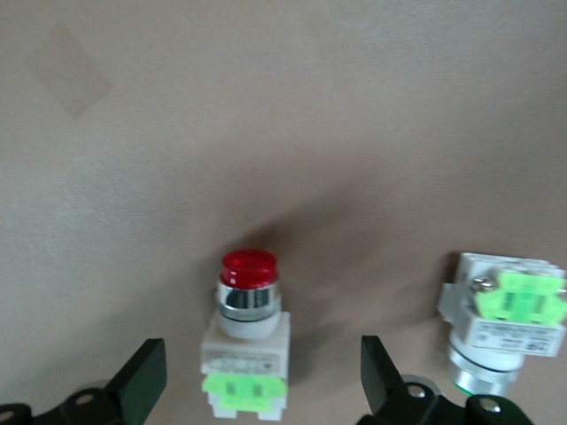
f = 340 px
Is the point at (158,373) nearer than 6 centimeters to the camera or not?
no

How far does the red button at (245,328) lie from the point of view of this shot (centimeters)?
~14.4 centimeters

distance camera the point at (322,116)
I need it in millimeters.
~140 millimeters

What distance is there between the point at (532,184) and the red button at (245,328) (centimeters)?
~13.7 centimeters

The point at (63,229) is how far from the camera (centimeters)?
~15.9 centimeters

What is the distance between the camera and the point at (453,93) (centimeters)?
~13.6 centimeters

